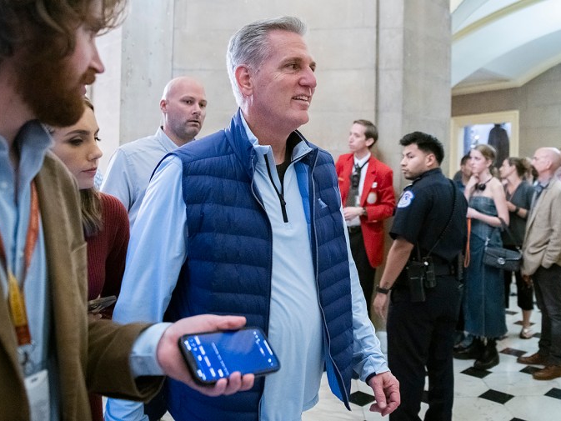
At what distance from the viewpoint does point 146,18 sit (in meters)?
5.29

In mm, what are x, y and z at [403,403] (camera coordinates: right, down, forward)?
(658, 1037, 3005)

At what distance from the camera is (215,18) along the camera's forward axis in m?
5.14

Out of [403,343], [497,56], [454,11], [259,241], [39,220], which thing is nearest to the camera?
[39,220]

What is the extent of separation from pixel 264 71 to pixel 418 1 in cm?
384

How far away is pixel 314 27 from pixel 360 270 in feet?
7.17

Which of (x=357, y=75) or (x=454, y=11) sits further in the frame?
(x=454, y=11)

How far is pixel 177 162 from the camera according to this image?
162cm

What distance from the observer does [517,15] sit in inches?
360

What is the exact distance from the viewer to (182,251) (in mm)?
1592

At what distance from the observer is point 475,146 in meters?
4.88

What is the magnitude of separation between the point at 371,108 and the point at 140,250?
12.1ft

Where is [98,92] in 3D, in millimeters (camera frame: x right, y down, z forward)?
(-1783, -1163, 5612)

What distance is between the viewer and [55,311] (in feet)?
2.91

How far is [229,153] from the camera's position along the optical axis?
165 cm

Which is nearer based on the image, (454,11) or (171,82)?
(171,82)

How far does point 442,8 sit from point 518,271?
8.38 ft

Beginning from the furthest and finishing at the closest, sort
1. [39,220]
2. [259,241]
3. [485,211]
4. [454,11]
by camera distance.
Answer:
1. [454,11]
2. [485,211]
3. [259,241]
4. [39,220]

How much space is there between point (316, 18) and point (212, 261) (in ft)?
13.0

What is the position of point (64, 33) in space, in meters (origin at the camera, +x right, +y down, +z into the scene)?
(-0.29, -0.24, 0.78)

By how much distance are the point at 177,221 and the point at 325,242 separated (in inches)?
17.6

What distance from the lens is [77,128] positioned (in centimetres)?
181
